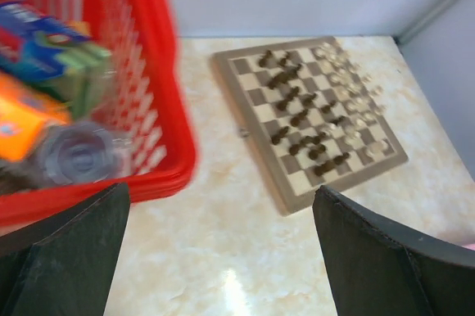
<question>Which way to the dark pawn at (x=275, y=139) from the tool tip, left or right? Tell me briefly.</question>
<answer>It's right for the dark pawn at (x=275, y=139).</answer>
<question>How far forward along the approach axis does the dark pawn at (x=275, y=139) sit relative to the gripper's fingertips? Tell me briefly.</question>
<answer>Something like 25.6 centimetres.</answer>
